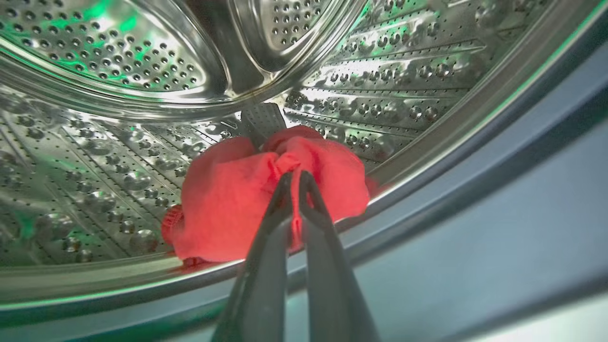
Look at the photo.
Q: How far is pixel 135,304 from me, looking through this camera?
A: 5 in
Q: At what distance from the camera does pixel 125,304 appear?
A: 5 in
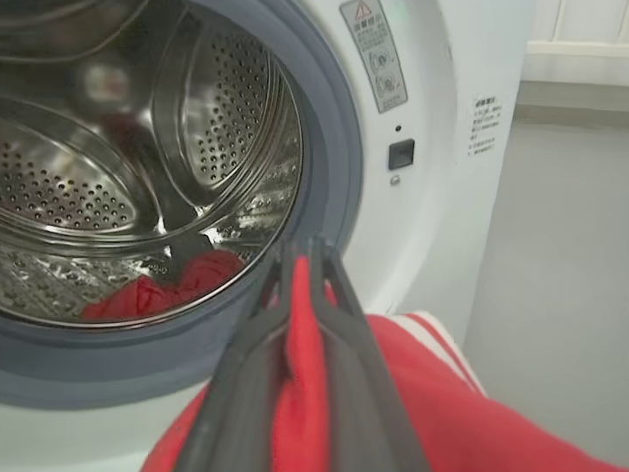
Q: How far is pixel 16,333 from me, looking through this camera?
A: 14 in
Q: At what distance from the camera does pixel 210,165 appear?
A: 28 in
